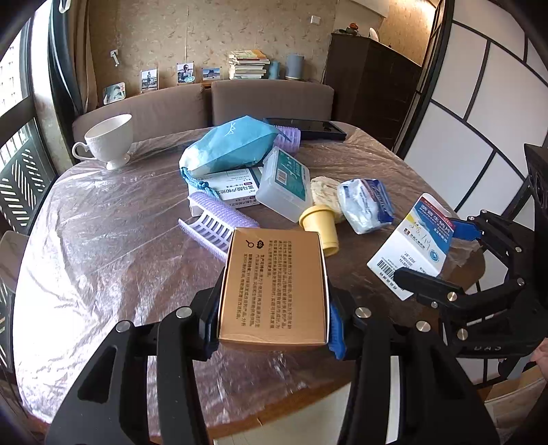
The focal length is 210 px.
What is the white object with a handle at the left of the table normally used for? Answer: Holding drinks
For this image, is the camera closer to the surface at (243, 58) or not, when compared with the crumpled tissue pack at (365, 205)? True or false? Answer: false
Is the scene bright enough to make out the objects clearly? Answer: Yes, the scene is well lit and the objects are clear.
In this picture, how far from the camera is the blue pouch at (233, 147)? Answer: 21.5 centimetres
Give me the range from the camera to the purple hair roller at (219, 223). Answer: 17.0 centimetres
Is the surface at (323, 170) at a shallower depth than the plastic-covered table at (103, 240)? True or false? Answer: false
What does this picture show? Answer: Black robotic grippers reach over a table holding a white cup, small boxes, crumpled packets and purple tubes in a furnished room.
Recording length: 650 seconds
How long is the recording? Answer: The recording is 650 seconds long.
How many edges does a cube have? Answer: Twelve edges
